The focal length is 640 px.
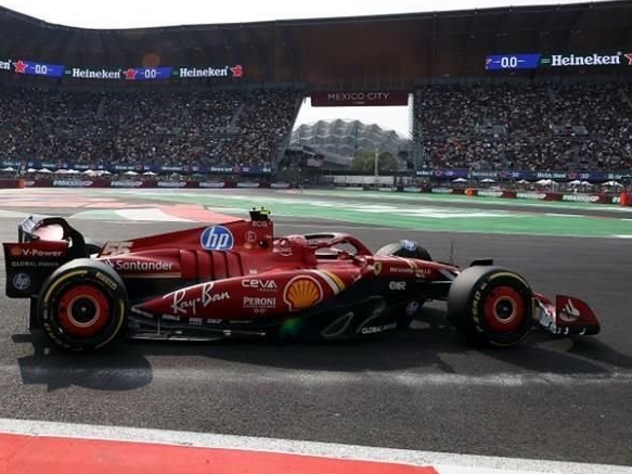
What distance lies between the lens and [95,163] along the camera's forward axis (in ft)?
197

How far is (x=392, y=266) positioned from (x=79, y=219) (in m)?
13.6

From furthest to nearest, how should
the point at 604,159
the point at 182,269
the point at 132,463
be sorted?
the point at 604,159 → the point at 182,269 → the point at 132,463

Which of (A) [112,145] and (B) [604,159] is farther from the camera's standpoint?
(A) [112,145]

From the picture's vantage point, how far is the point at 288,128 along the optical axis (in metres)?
59.4

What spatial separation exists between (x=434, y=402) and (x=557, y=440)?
2.74 feet

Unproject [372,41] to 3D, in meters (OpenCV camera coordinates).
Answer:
(4.75, -16.46, 53.25)

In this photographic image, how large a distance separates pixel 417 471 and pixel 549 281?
6.29 metres

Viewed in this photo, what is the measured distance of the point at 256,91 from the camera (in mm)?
62233

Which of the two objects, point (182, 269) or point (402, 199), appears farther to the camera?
point (402, 199)

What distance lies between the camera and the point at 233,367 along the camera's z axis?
496cm

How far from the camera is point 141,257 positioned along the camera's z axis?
5800 millimetres

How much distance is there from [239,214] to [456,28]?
119ft

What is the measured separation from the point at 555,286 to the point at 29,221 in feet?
21.4

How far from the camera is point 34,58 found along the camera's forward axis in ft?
201

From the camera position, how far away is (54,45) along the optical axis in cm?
6085

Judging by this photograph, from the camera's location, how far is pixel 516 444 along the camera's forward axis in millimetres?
3734

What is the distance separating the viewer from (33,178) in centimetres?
4926

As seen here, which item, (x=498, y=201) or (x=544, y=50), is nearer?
(x=498, y=201)

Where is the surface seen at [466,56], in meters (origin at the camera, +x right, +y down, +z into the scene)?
(12.92, -15.46, 54.32)

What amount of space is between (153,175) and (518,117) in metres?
32.2

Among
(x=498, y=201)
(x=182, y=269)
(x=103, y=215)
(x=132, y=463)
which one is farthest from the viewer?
(x=498, y=201)

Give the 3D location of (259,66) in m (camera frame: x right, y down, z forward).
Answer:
(-5.35, -16.16, 59.88)
